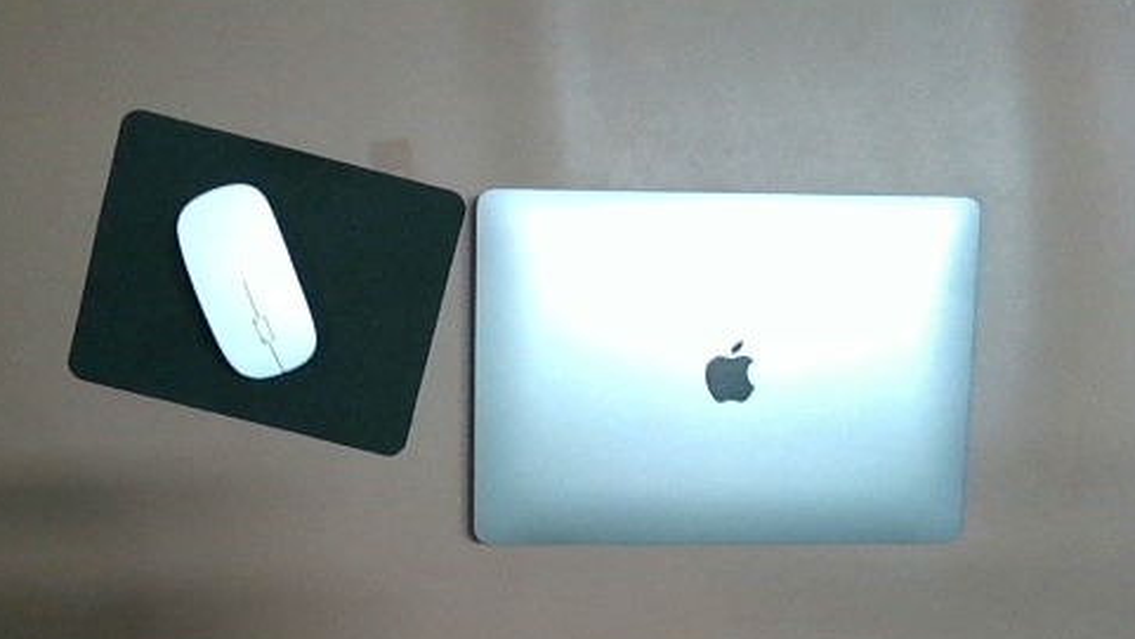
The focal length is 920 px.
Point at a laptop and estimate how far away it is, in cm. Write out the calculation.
Location: (713, 369)
Edge pixels: (474, 366), (970, 371)
Apparent span = √((970 − 474)² + (371 − 366)²) = 496 px
Physical span ≈ 30.2 cm
Distance from the camera = focal length × physical span ÷ apparent span = 920 × 30.2 ÷ 496 = 56.0 cm
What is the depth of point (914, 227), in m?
0.544
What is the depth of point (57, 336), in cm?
53.7
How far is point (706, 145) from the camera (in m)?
0.539
